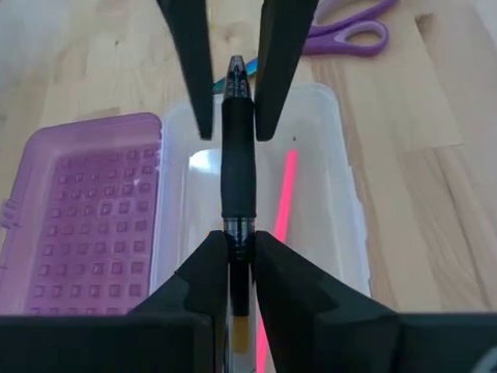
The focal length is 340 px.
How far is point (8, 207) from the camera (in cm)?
28.0
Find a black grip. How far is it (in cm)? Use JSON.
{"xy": [239, 165], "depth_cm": 10.1}
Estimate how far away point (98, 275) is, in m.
0.264
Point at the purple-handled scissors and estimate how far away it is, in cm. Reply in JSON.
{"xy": [326, 41], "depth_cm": 29.8}
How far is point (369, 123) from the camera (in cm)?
26.2
